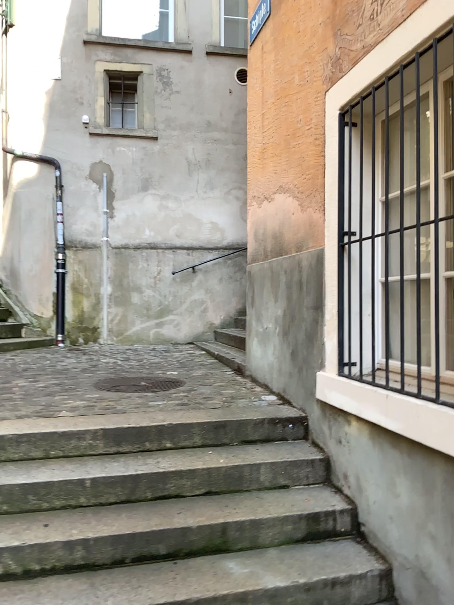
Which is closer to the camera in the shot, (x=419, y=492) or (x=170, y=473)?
(x=419, y=492)

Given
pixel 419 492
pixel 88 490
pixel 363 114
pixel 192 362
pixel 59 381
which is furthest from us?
pixel 192 362

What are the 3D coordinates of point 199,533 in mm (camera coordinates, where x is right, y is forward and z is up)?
(-126, 2383, -1072)

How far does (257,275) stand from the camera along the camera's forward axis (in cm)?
406

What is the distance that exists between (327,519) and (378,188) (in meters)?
1.72

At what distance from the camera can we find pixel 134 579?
2.17 meters

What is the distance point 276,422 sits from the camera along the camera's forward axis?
3154 millimetres

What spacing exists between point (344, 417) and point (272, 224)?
160 centimetres

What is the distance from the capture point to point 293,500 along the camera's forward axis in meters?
2.61

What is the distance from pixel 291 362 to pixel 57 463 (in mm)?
1523

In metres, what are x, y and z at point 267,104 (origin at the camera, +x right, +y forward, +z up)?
(0.30, 3.87, 1.49)

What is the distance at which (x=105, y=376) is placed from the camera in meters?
4.18

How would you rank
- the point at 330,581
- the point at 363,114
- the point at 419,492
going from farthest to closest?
the point at 363,114 → the point at 330,581 → the point at 419,492

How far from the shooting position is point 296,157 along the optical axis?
3285 millimetres

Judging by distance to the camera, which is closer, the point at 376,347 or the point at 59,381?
the point at 376,347

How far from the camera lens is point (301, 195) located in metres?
3.19

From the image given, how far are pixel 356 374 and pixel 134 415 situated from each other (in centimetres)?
133

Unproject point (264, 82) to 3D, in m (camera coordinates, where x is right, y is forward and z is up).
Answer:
(0.29, 3.91, 1.67)

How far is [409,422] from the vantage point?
2062 mm

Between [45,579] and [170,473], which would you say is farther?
[170,473]

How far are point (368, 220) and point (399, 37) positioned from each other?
3.03ft

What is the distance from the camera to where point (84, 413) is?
10.2 feet

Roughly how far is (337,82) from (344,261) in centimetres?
94
